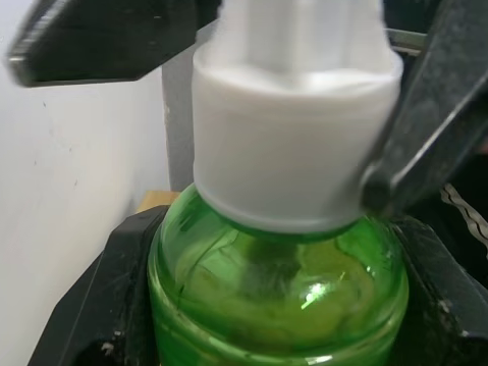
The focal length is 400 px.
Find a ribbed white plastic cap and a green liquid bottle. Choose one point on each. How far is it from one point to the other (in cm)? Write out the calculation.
Ribbed white plastic cap: at (273, 154), depth ≈ 5.2 cm
Green liquid bottle: at (275, 325), depth ≈ 5.8 cm
Gap in the image plane ≈ 2.4 cm
Depth gap = 5.8 - 5.2 = 0.6 cm
Straight-line distance = sqrt(gap in the image plane^2 + depth gap^2) = sqrt(2.4^2 + 0.6^2) = 2.5 cm
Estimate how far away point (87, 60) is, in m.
0.062
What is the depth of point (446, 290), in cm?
6.1
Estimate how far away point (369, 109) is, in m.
0.051
